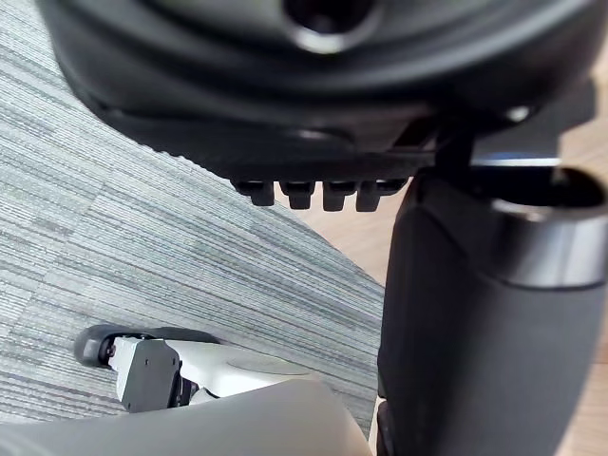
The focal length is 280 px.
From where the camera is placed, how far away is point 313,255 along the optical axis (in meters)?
0.584

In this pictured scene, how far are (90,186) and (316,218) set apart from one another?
1.182 feet

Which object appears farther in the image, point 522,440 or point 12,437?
point 12,437

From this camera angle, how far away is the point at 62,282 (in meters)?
0.401

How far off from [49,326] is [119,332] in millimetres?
88

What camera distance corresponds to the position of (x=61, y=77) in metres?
0.446

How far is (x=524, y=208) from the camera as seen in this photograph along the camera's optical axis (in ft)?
0.114

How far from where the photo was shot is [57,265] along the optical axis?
0.402 m

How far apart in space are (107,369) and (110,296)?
102mm

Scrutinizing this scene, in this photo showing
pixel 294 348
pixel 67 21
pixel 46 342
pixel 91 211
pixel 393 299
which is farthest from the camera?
pixel 294 348

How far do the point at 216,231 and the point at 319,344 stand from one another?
11.50 inches

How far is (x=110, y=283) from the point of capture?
427mm

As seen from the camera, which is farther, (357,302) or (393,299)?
(357,302)

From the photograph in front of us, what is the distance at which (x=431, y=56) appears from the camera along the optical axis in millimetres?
36

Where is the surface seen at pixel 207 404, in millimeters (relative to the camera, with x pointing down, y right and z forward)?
(61, -41, 106)

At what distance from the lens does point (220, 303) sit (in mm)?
489

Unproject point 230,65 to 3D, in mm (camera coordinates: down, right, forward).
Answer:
(-23, -11, 38)

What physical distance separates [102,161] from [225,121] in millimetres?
532

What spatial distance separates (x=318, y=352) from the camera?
0.550 metres

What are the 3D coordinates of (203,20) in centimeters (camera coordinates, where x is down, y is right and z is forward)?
(-2.7, -1.3, 3.4)

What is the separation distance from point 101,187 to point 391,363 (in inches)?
20.93

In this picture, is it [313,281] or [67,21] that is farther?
[313,281]

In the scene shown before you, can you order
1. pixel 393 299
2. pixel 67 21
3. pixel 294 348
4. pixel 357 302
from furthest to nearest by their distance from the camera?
pixel 357 302
pixel 294 348
pixel 393 299
pixel 67 21
